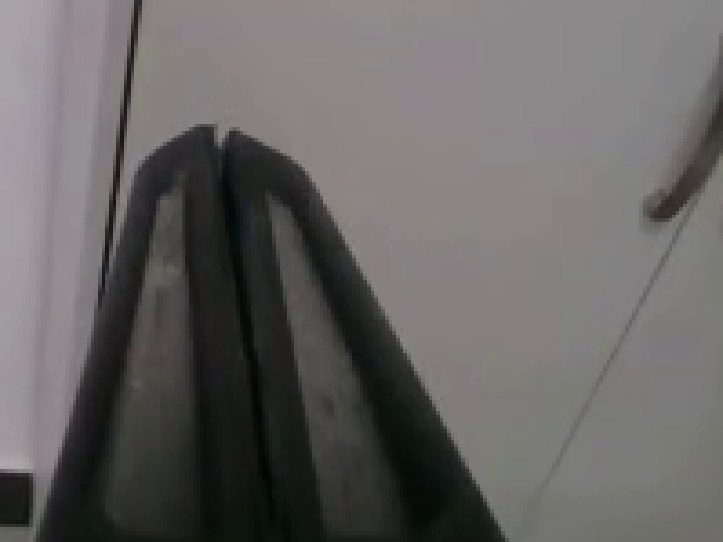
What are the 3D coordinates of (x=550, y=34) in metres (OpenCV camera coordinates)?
(0.061, -0.081, 0.417)

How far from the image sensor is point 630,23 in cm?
42.3

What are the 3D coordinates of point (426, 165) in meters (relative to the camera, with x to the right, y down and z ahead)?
(0.021, -0.039, 0.442)

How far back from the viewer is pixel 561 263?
1.625 feet

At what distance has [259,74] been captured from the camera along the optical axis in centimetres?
39.4

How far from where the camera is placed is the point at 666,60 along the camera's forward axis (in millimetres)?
438

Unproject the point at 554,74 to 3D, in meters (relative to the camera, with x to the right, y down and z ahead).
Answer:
(0.064, -0.069, 0.429)

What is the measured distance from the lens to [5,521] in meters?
0.903

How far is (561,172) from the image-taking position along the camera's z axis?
0.461m

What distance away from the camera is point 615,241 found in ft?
1.621

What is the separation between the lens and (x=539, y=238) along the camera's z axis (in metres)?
0.483

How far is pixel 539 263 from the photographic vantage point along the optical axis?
492mm
